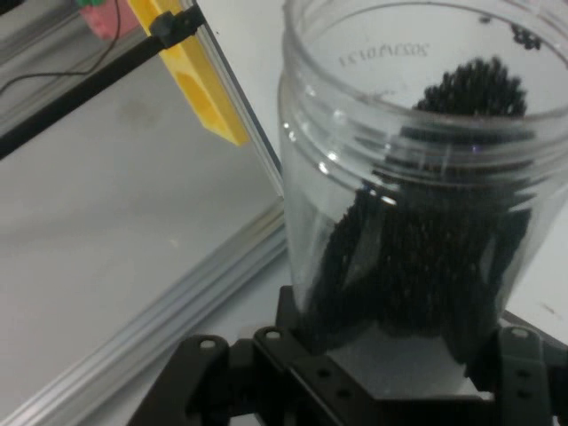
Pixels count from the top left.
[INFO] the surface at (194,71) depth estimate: 81.3 cm.
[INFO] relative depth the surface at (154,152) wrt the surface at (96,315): 36.0 cm.
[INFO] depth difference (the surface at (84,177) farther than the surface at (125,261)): 30.5 cm.
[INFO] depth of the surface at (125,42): 204.9 cm.
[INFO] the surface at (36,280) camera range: 117.6 cm.
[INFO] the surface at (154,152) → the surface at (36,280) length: 42.4 cm.
